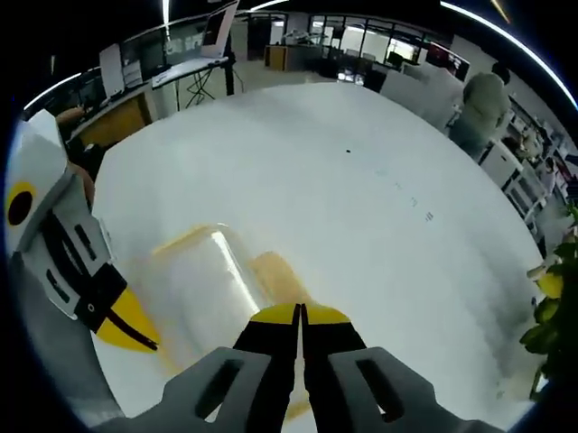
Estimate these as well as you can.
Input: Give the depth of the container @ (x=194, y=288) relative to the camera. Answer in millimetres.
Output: Somewhere near 197 millimetres.
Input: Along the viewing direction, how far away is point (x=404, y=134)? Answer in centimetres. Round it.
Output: The depth is 48 centimetres.
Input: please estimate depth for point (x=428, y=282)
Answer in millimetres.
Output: 219 millimetres.
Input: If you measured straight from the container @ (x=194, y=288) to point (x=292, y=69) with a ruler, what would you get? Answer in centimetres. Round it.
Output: approx 532 centimetres
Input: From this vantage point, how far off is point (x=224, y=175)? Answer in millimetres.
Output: It's roughly 308 millimetres from the lens.
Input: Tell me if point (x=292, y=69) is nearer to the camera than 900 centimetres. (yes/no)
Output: yes
